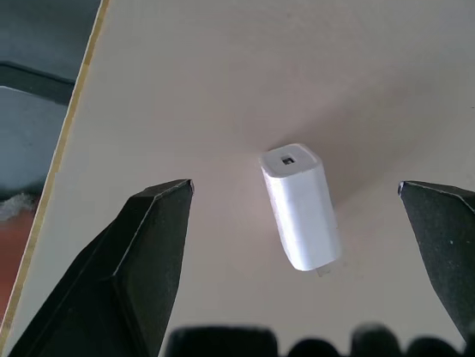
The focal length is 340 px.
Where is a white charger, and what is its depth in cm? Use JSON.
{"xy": [299, 205], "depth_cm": 14.4}
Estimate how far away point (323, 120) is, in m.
0.174
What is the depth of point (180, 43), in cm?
15.0
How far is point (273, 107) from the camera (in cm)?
16.7
